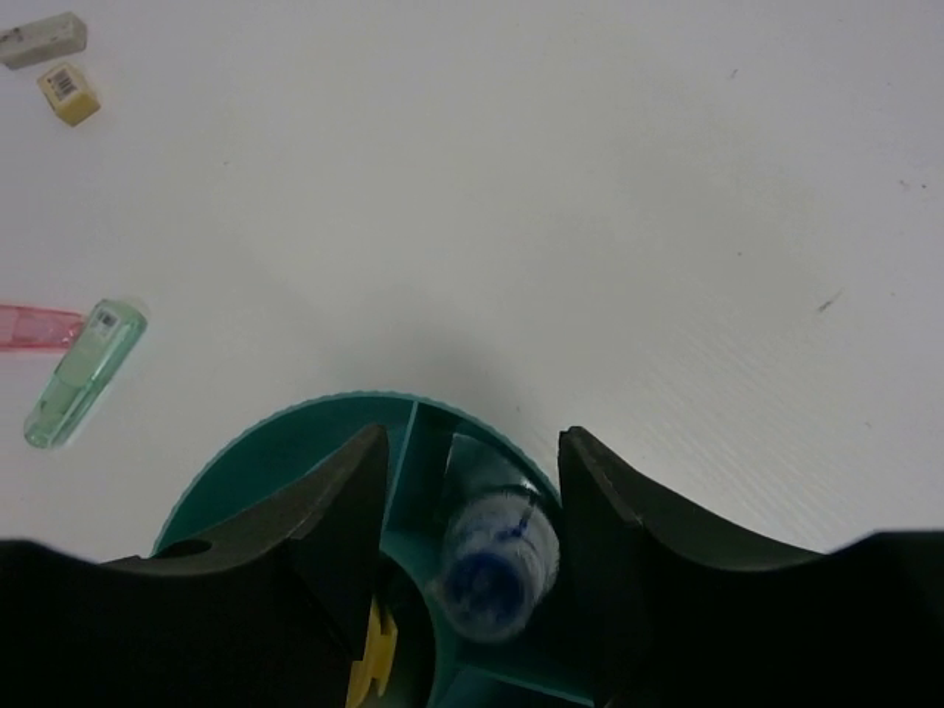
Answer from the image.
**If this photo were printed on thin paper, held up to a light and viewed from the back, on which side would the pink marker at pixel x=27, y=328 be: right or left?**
right

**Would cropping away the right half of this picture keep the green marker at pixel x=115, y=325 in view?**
yes

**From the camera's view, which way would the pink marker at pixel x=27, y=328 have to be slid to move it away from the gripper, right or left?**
left

